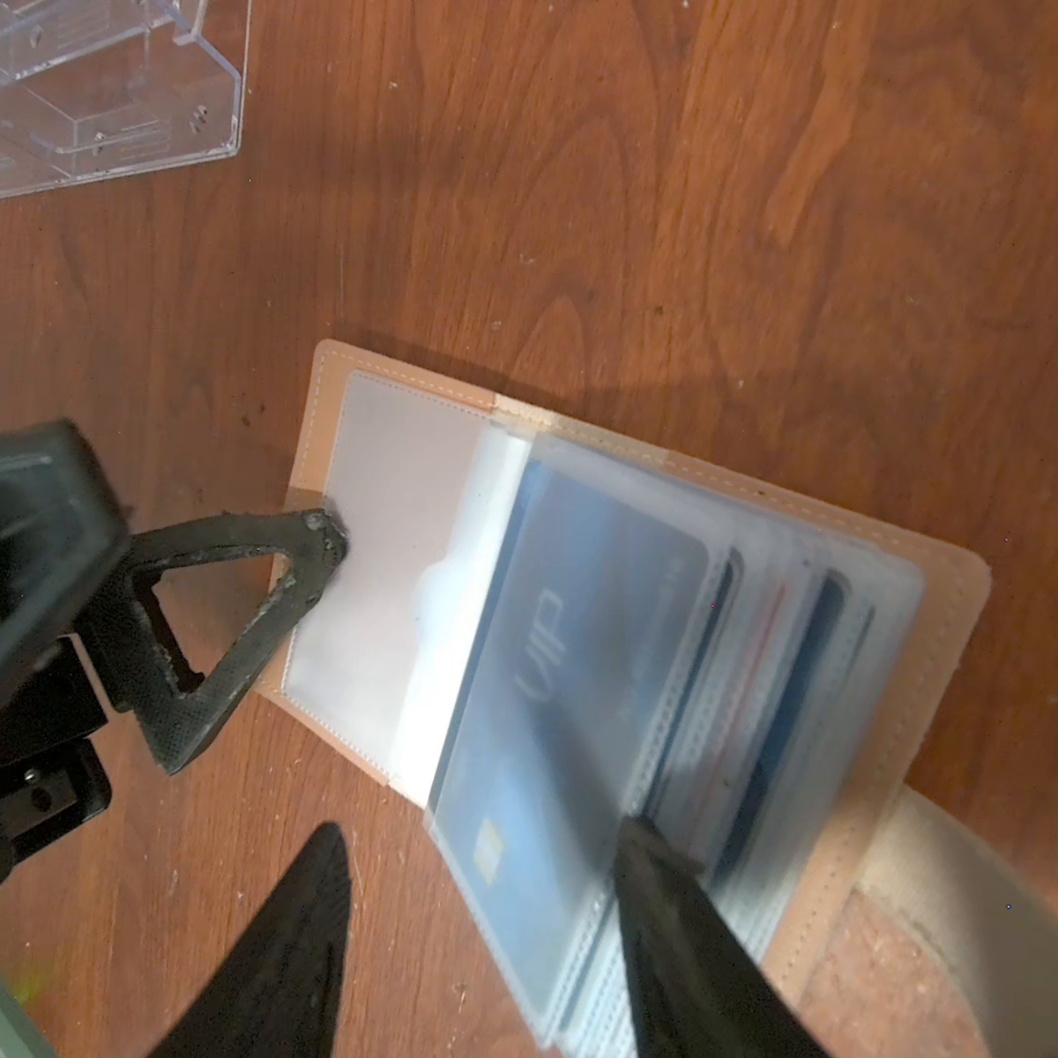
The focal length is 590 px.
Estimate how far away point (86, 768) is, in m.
0.18
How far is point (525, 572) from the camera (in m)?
0.13
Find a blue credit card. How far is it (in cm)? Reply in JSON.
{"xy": [591, 614], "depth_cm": 11.3}
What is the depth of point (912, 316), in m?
0.11
